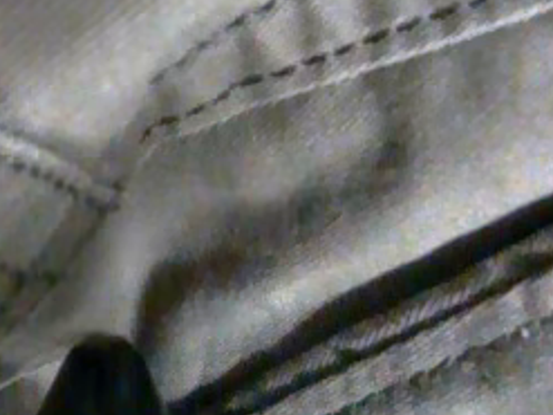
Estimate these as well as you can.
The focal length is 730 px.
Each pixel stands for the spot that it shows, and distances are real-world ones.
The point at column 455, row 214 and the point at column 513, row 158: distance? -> 10 millimeters
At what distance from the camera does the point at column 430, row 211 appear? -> 101 millimeters
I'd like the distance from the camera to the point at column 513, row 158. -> 101 millimeters
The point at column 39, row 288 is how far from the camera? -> 98 millimeters
